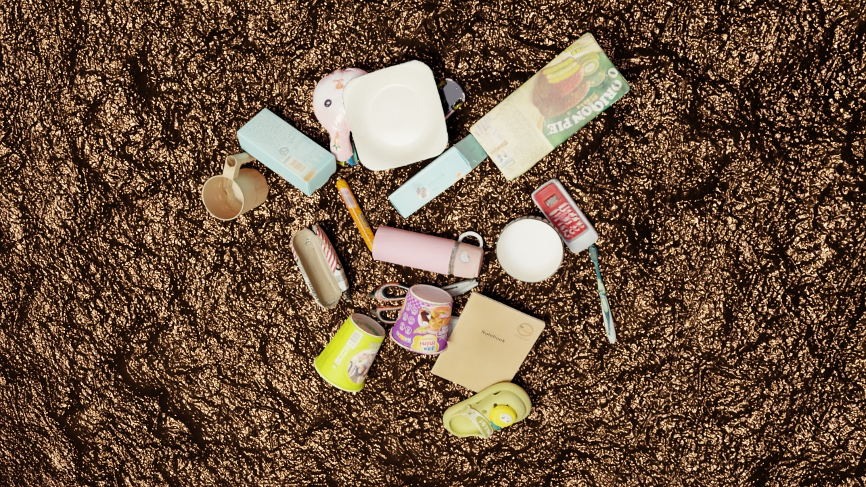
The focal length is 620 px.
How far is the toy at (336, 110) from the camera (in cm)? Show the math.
Edge pixels: (349, 68), (338, 161)
Physical span across the view: about 16.8 cm
Span in pixels = sqrt((349 - 338)^2 + (161 - 68)^2) = 94 px
Depth = focal length * physical span / span in pixels = 620 * 16.8 / 94 = 110.8 cm
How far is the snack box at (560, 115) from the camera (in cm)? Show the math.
Edge pixels: (486, 154), (609, 59)
Physical span across the view: about 25.3 cm
Span in pixels = sqrt((609 - 486)^2 + (154 - 59)^2) = 155 px
Depth = focal length * physical span / span in pixels = 620 * 25.3 / 155 = 101.2 cm
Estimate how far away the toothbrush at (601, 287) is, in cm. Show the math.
Edge pixels: (591, 245), (612, 343)
Physical span across the view: about 18.0 cm
Span in pixels = sqrt((612 - 591)^2 + (343 - 245)^2) = 100 px
Depth = focal length * physical span / span in pixels = 620 * 18.0 / 100 = 111.6 cm
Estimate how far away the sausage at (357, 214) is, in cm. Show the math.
Edge pixels: (338, 178), (372, 244)
Physical span across the view: about 14.1 cm
Span in pixels = sqrt((372 - 338)^2 + (244 - 178)^2) = 74 px
Depth = focal length * physical span / span in pixels = 620 * 14.1 / 74 = 118.1 cm
